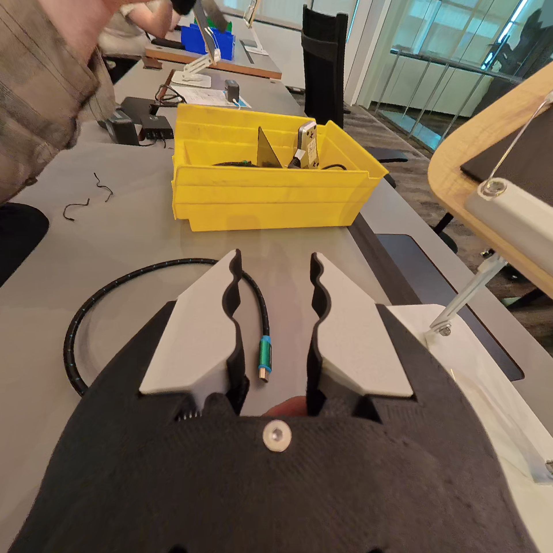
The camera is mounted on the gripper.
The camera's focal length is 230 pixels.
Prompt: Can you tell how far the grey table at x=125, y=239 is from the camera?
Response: roughly 30.6 cm

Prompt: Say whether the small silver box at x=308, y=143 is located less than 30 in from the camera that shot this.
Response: yes

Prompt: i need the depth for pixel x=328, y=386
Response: roughly 7.2 cm

